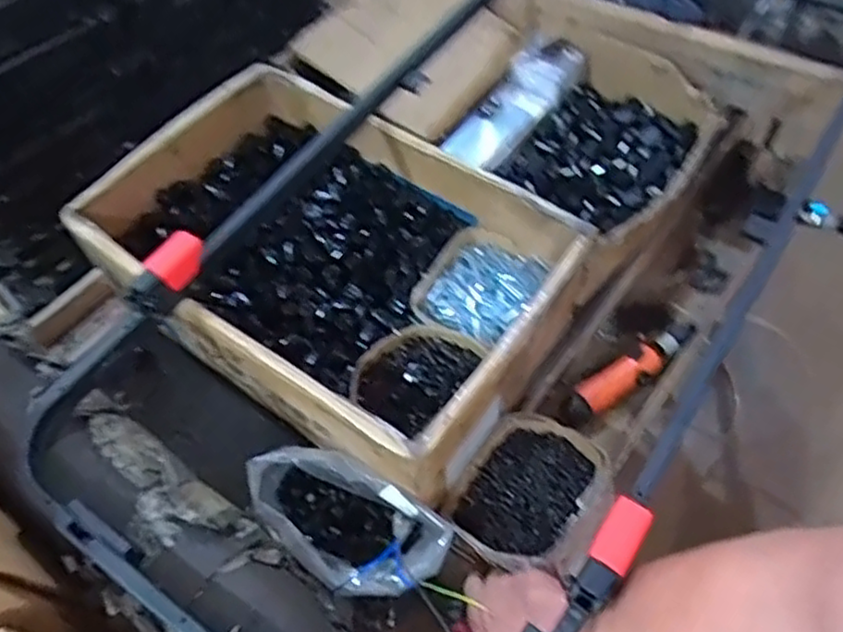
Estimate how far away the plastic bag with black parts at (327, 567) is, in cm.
73.3
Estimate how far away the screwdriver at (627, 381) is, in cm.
90.7
